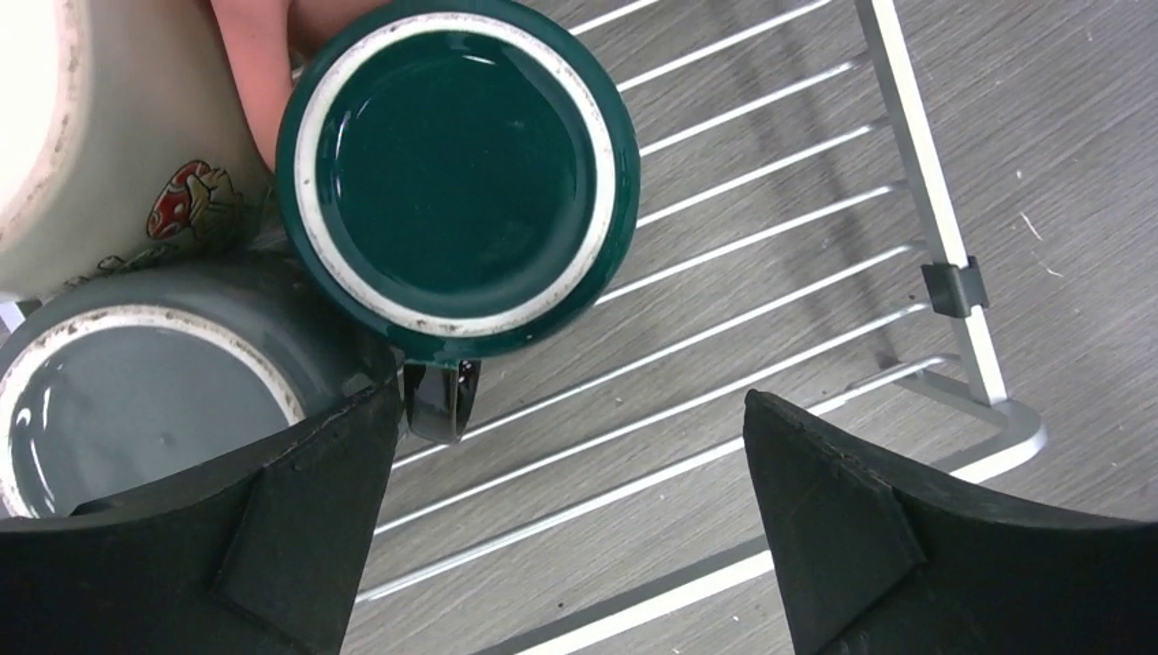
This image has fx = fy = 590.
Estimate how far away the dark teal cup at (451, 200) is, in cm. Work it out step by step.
Physical size ≈ 7.9 cm
Edges: (320, 287), (616, 92)
Apparent size = √((616 - 320)² + (287 - 92)²) = 354 px
Distance from the camera = focal length × physical size / apparent size = 590 × 7.9 / 354 = 13.2 cm
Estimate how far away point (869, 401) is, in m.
0.281
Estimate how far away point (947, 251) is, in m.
0.199
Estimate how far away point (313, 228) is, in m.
0.127
